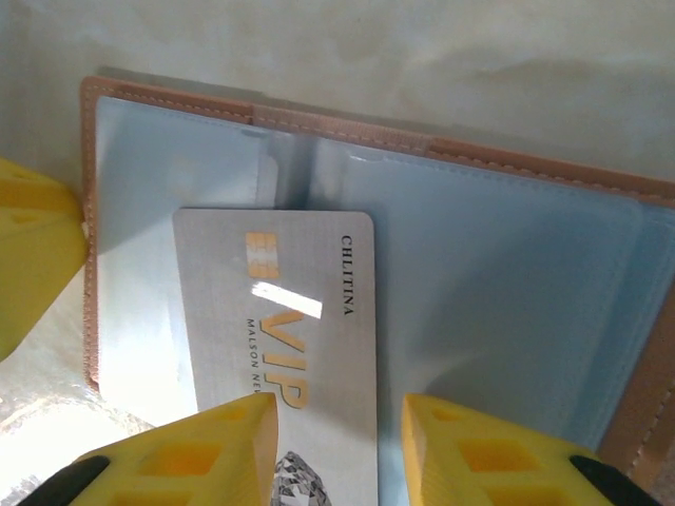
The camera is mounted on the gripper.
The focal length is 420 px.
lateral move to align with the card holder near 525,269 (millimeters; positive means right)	36
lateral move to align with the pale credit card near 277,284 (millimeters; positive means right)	-15
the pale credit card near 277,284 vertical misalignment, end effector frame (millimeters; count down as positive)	-23
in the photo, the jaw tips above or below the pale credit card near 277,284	below
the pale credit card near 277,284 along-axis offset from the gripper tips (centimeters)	1.9
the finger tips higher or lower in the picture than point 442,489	higher
